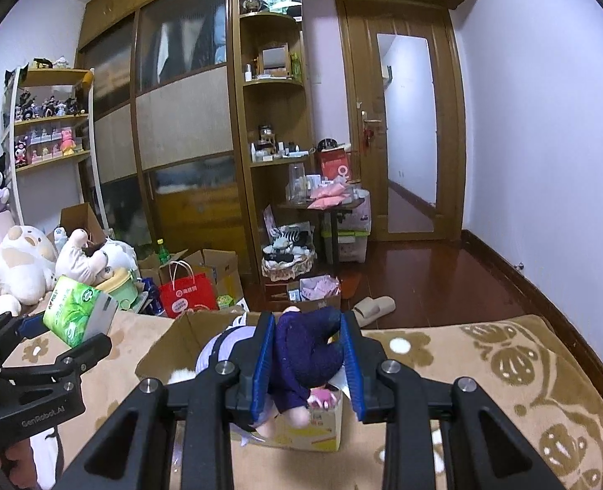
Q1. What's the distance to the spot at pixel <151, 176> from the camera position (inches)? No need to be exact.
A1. The depth is 55in.

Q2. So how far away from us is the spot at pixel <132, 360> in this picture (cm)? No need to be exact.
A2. Around 39cm.

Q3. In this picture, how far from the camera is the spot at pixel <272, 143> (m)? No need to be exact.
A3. Looks like 1.39m.

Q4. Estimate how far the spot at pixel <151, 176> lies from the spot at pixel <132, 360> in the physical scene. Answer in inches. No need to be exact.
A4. About 53in, straight-line.

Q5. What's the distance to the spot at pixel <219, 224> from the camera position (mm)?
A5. The camera is 1470mm from the spot at pixel <219, 224>.

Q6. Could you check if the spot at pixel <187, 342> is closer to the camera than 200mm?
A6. No.

